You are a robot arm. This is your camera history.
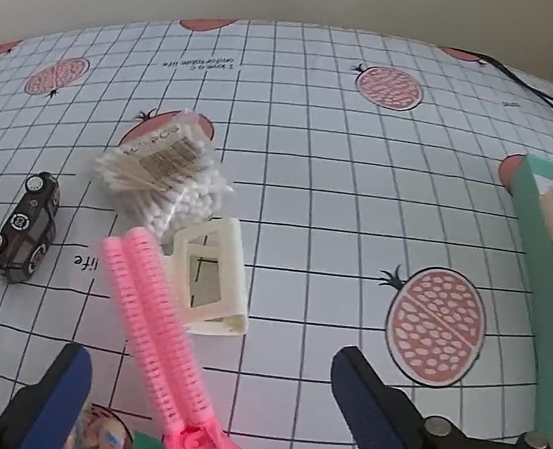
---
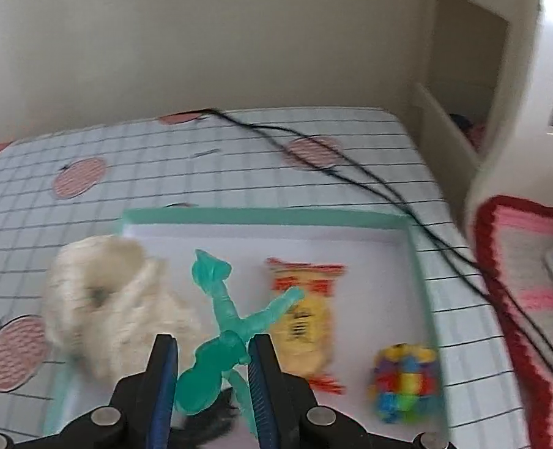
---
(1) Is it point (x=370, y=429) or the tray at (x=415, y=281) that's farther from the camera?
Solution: the tray at (x=415, y=281)
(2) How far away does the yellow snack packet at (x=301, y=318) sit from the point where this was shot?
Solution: roughly 226 mm
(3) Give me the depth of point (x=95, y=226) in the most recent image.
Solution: roughly 321 mm
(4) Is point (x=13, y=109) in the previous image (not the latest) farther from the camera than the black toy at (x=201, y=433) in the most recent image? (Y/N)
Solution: Y
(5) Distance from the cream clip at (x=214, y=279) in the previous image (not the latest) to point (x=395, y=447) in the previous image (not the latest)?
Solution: roughly 116 mm
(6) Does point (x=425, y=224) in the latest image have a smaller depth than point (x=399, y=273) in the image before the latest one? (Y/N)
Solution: N
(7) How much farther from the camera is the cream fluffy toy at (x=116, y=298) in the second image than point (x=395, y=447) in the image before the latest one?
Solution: 124 mm
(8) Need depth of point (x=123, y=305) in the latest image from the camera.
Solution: roughly 192 mm
